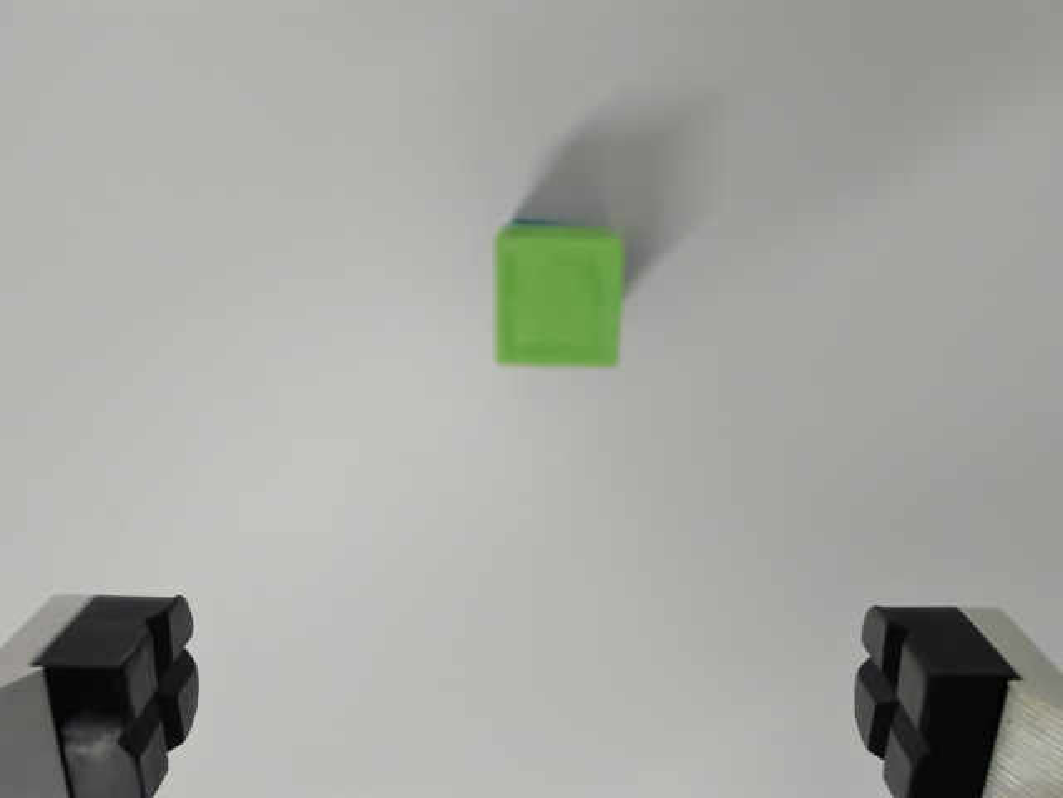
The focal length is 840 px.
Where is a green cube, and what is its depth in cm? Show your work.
Pixel: (558, 275)
Endpoints: (497, 294), (622, 294)
Size in pixels = 622 − 497 = 125 px
Physical size ≈ 5.3 cm
Distance from the camera = focal length × physical size / size in pixels = 840 × 5.3 / 125 = 35.6 cm
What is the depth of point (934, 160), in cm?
43.5
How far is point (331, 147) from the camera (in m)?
0.439
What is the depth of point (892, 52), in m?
0.421
